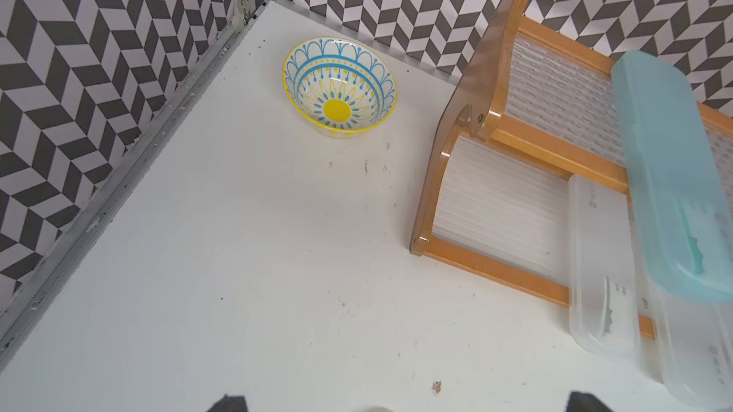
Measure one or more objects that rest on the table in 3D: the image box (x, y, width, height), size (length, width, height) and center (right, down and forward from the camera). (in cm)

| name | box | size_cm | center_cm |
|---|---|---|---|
| blue yellow patterned bowl | [283, 37, 114, 101] | [12.4, 8.9, 5.1] | [-3.4, -13.0, 41.0] |

